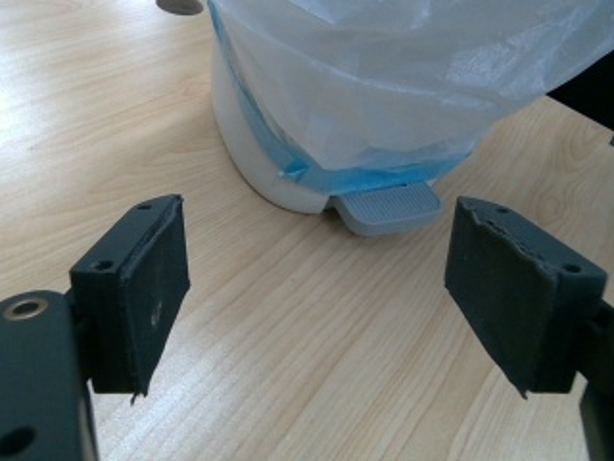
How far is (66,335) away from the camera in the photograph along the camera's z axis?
0.203ft

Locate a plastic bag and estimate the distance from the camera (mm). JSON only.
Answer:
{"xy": [384, 87], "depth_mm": 179}

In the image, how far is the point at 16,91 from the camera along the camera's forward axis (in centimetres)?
29.4

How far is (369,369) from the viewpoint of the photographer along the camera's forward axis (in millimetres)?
221

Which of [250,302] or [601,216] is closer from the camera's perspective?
[250,302]

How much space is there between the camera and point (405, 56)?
0.169 meters

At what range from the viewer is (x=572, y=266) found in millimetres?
76

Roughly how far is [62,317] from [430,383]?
202 mm

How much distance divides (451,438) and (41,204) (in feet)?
0.848

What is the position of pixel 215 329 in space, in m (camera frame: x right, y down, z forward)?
(-0.048, 0.051, 0.215)

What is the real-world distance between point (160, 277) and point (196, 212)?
181 millimetres

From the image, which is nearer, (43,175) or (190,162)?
(43,175)

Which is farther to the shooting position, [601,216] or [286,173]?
[601,216]

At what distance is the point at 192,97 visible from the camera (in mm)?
336

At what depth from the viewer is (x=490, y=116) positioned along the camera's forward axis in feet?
0.633

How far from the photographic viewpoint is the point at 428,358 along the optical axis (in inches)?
9.20

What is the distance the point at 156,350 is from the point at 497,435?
7.85 inches

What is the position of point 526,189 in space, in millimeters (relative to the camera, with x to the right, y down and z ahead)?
(186, -35, 360)
